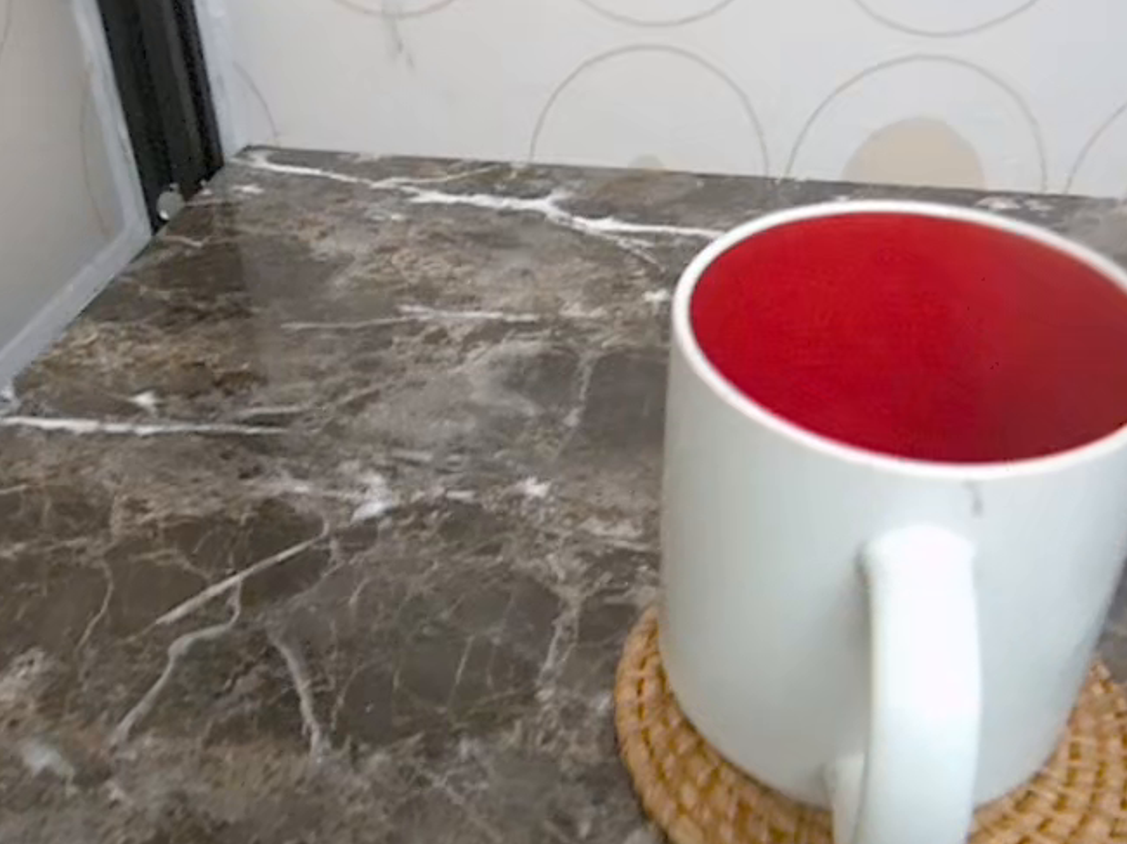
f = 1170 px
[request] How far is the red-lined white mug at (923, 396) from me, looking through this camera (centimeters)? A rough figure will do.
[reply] Close to 25 centimeters.
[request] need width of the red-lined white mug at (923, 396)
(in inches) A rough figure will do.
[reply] I'd put it at 3 inches.
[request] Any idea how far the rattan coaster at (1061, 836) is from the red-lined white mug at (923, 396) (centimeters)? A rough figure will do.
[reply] About 9 centimeters, straight-line.
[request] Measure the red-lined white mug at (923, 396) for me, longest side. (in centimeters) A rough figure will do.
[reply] Roughly 11 centimeters at its longest.
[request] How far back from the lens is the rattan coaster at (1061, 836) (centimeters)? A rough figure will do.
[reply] It's 22 centimeters away.
